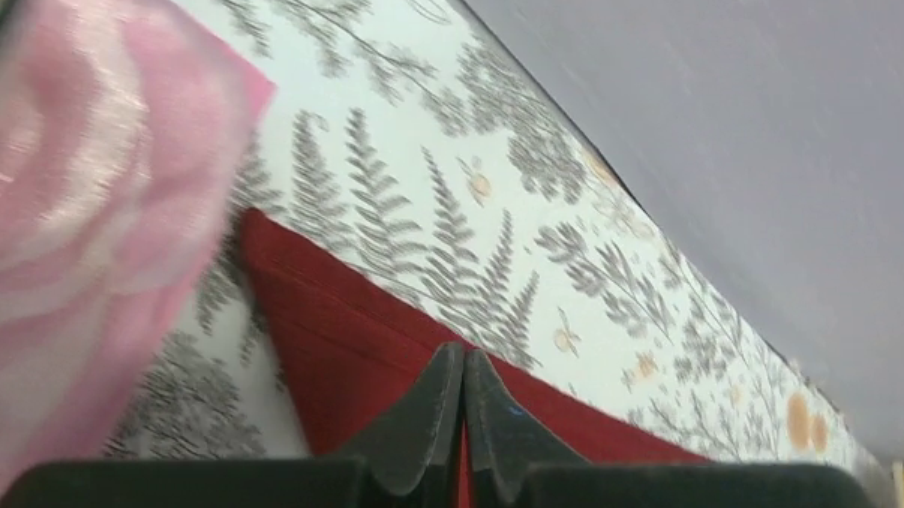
1. Is the separation between the red cloth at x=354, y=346 and the tool tip below 0.8 inches? Reply YES or NO.
NO
